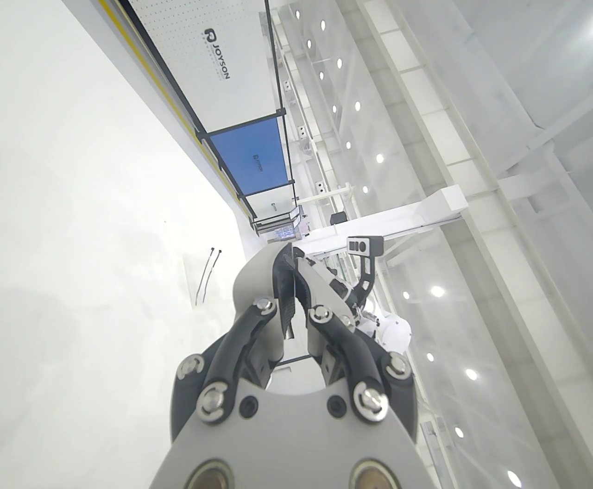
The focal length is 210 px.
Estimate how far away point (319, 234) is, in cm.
350.7
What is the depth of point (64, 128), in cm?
19.3
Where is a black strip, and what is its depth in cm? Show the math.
Pixel: (280, 111)
Endpoints: (208, 136), (285, 110)
Size in pixels = √((285 − 208)² + (136 − 110)²) = 81 px
Physical size ≈ 82.2 cm
Distance from the camera = focal length × physical size / size in pixels = 210 × 82.2 / 81 = 213.1 cm
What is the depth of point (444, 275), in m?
3.354
